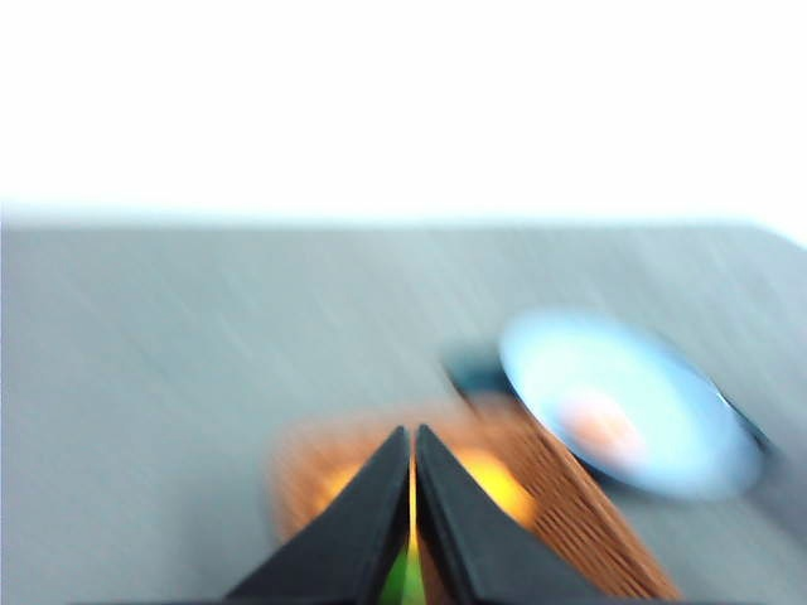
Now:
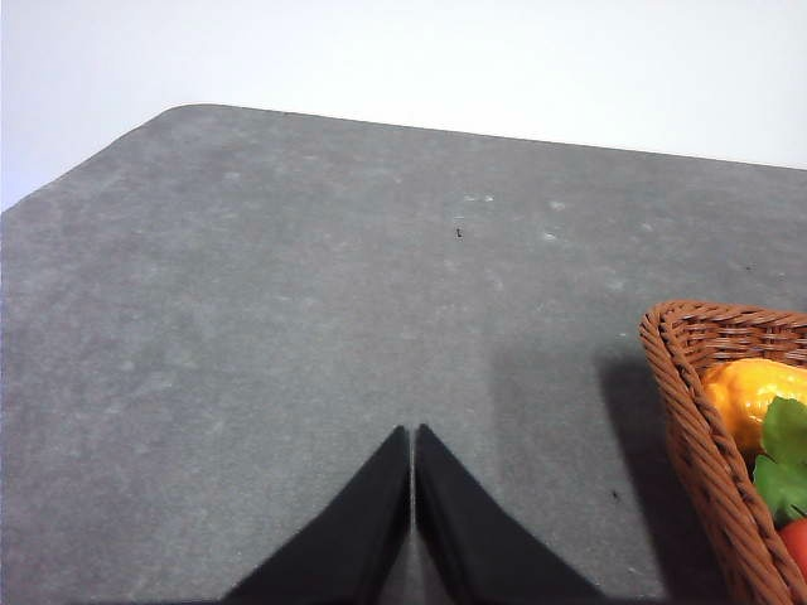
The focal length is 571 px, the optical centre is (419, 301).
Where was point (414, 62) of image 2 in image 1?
[83, 149]
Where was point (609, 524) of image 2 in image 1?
out of view
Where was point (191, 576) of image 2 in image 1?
out of view
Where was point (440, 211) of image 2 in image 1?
[124, 325]
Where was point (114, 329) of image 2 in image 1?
out of view
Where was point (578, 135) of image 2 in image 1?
[270, 204]
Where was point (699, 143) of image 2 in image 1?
[377, 201]
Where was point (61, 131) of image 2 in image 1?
out of view
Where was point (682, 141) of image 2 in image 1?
[363, 201]
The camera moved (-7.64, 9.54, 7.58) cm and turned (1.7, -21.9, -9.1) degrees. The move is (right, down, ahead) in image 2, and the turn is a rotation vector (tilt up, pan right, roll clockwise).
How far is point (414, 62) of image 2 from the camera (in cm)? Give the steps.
Match in image 1: (83, 149)
Lens distortion: small
Corrected for the turn = (83, 149) rotated by (-1.7, 21.9, 9.1) degrees = (356, 156)
Parallax in y = 156 - 62 = 94 px
Pixels from centre = 156 - 301 = -145 px
Depth = (focal length * move down - pixels from centre * move ahead) / parallax = (571 * 9.54 - (-145) * 7.58) / 94 = (5447.34 - (-1099.1)) / 94 = 6546.44 / 94 = 69.6 cm
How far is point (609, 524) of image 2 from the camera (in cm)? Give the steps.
Match in image 1: out of view, so can't triangulate
Depth by eye: about 25.6 cm
